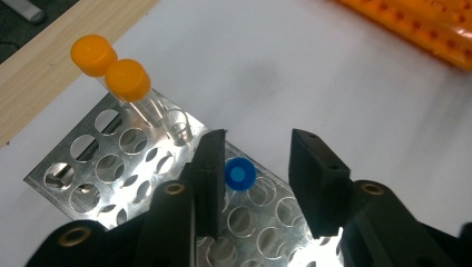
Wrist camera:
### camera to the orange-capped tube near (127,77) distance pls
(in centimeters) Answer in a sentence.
I'd say 12.4 centimetres.

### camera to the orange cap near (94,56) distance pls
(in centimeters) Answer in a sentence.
I'd say 12.7 centimetres.

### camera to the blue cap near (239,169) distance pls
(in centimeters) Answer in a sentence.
I'd say 9.9 centimetres.

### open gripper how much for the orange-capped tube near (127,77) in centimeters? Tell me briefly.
Best guess: 1.7 centimetres.

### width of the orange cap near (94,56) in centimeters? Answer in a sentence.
It's about 2.2 centimetres across.

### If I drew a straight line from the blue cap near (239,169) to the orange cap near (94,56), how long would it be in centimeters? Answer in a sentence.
That's roughly 9.9 centimetres.

